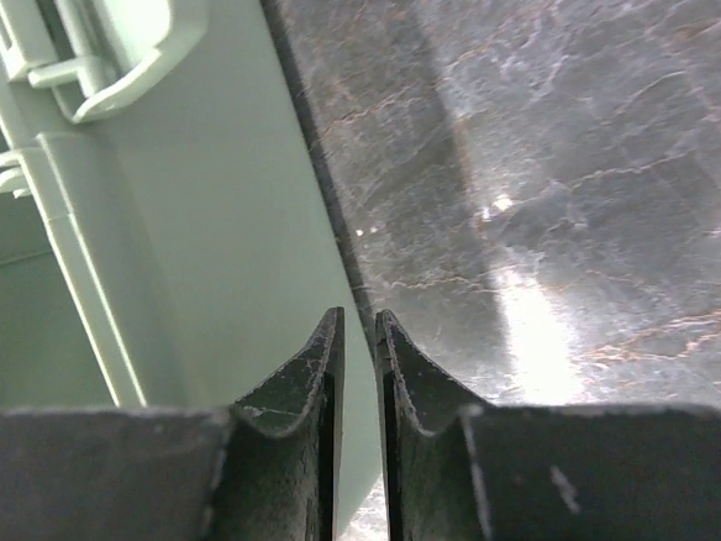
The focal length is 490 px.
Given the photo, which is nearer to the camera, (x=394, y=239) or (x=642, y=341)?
(x=642, y=341)

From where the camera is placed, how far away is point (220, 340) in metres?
0.156

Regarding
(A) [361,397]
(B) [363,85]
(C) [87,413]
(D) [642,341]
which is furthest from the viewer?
(A) [361,397]

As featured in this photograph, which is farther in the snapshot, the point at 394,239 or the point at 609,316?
the point at 394,239

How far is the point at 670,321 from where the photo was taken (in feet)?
0.472

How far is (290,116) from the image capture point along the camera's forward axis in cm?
19.6

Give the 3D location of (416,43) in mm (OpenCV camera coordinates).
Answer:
(19, -78, 163)

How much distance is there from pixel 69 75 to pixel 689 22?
15.8cm

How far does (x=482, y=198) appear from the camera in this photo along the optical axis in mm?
167

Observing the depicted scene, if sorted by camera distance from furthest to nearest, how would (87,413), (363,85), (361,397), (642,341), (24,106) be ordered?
(361,397), (363,85), (642,341), (24,106), (87,413)

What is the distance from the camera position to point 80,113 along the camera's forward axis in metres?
0.124

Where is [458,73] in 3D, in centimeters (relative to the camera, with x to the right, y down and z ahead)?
(3.2, -6.5, 15.8)

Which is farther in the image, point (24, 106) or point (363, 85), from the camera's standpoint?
point (363, 85)

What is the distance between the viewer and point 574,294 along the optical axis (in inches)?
6.24

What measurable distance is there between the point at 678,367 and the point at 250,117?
167 mm

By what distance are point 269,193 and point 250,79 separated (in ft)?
0.140

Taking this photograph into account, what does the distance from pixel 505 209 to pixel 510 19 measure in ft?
0.193

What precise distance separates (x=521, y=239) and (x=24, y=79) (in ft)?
0.495

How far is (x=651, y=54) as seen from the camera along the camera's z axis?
12.6 cm

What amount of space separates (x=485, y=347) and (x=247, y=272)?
0.093 metres

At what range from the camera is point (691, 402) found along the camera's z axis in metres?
0.147

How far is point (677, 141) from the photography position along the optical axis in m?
0.129

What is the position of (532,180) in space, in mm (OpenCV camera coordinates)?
(56, -29, 155)
